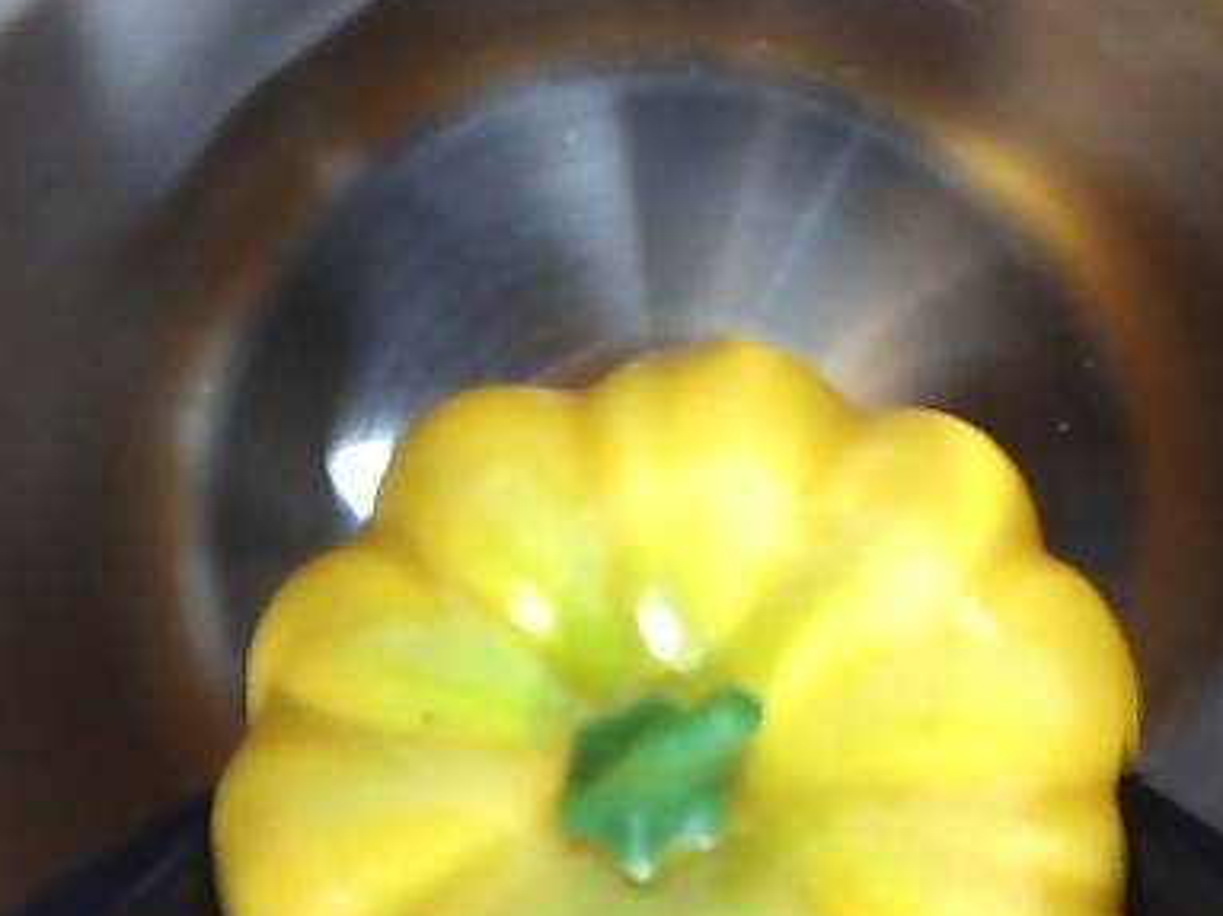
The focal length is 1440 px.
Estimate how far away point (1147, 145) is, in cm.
16.3
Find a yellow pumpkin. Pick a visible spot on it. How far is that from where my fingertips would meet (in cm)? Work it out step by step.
Where the fingertips would meet: pixel (675, 835), depth ~ 12.3 cm
Yellow pumpkin: pixel (672, 818), depth ~ 9.9 cm
Ahead = object depth - fingertip depth = 9.9 - 12.3 = -2.4 cm
Right of the fingertips ~ 0.0 cm
Down from the fingertips ~ -0.7 cm
Distance = sqrt(ahead**2 + right**2 + down**2) = sqrt((-2.4)**2 + 0.0**2 + (-0.7)**2) = 2.5 cm
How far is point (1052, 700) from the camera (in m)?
0.11
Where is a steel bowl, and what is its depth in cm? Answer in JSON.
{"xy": [4, 365], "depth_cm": 14.2}
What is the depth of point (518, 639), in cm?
11.1
